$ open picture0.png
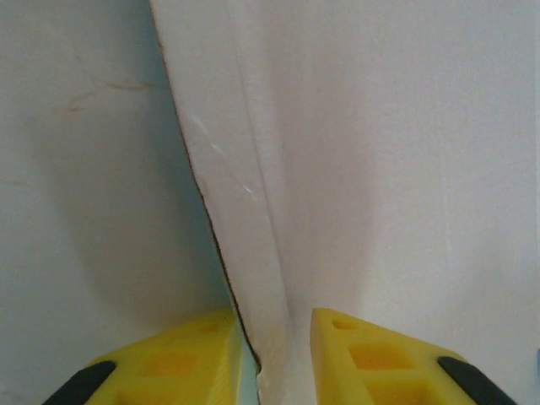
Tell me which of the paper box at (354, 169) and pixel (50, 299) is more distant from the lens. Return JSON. {"result": "paper box at (354, 169)"}
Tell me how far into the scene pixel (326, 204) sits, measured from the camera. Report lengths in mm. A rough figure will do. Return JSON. {"result_mm": 101}
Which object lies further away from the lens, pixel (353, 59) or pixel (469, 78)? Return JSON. {"result": "pixel (469, 78)"}
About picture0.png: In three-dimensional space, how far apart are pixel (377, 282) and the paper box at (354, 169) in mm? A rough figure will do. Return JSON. {"result_mm": 41}
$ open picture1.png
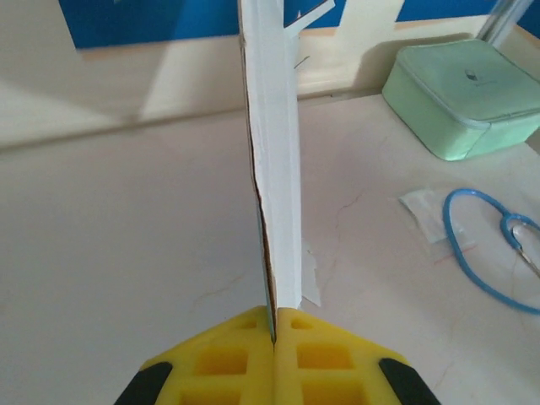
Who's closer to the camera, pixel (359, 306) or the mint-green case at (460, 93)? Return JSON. {"result": "pixel (359, 306)"}
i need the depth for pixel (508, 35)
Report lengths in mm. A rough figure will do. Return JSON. {"result_mm": 708}
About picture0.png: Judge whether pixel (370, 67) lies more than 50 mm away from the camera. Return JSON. {"result": true}
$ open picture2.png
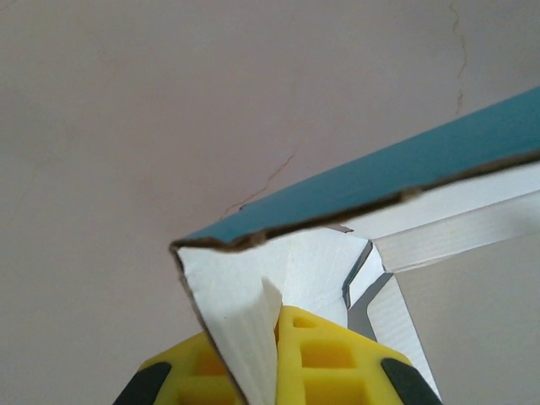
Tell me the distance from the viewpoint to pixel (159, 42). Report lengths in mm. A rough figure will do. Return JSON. {"result_mm": 267}
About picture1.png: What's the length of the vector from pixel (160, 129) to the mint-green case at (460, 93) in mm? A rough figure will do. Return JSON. {"result_mm": 522}
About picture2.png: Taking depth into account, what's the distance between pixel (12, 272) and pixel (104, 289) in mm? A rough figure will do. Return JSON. {"result_mm": 75}
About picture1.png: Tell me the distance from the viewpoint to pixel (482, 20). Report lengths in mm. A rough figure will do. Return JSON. {"result_mm": 708}
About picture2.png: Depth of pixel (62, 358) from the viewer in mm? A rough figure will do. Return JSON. {"result_mm": 225}
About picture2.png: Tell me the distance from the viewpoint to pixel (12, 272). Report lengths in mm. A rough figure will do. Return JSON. {"result_mm": 242}
